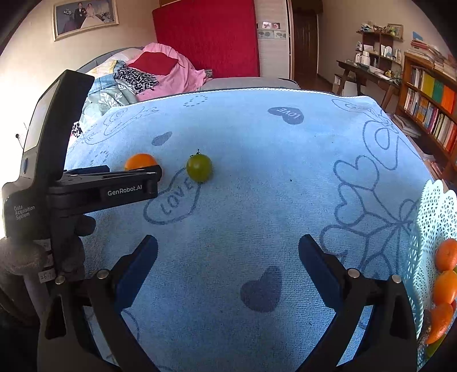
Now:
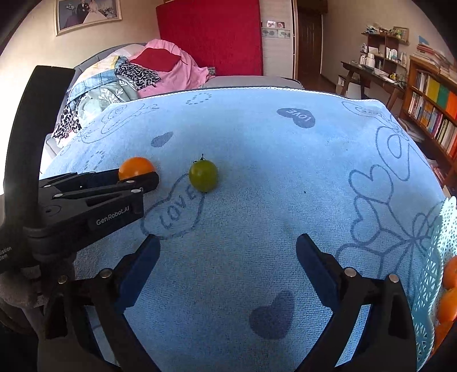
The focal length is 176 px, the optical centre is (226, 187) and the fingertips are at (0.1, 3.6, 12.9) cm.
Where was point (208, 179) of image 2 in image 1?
[203, 171]
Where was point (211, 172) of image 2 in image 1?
[206, 165]
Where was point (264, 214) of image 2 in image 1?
[253, 199]
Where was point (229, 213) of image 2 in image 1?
[222, 199]
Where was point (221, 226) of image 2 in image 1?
[214, 211]
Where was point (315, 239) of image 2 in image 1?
[300, 220]
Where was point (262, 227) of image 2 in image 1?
[251, 210]
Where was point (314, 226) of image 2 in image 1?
[299, 209]
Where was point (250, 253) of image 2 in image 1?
[240, 233]
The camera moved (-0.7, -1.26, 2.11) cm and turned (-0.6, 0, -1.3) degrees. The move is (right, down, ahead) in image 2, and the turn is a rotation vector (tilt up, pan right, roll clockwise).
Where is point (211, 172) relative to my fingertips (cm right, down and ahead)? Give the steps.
Same point in image 1: (206, 165)
Lens distortion: small
With the camera's turn undone = (206, 165) rotated by (0.6, 0, 1.3) degrees = (206, 163)
Parallax in y = 163 − 172 = -9 px, too small to triangulate
Depth ≈ 16.0 cm
Right of the camera = (x − centre x) × depth / focal length = (211 − 226) × 16.0 / 176 = -1.4 cm
Down from the camera = (y − centre y) × depth / focal length = (172 − 187) × 16.0 / 176 = -1.4 cm
From the fingertips = (right, down, depth) − fingertips = (-1.4, -1.4, 16.0) − (0.1, 3.6, 12.9) = (-1.5, -5.0, 3.1) cm
Would the fingertips close on that exact spot? no
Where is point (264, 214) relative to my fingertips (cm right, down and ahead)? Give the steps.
Same point in image 1: (253, 199)
Lens distortion: too large to triangulate
Depth ≈ 15.0 cm
Right of the camera = (x − centre x) × depth / focal length = (264 − 226) × 15.0 / 176 = 3.2 cm
Down from the camera = (y − centre y) × depth / focal length = (214 − 187) × 15.0 / 176 = 2.3 cm
From the fingertips = (right, down, depth) − fingertips = (3.2, 2.3, 15.0) − (0.1, 3.6, 12.9) = (3.1, -1.3, 2.1) cm
Would the fingertips close on that exact spot? no
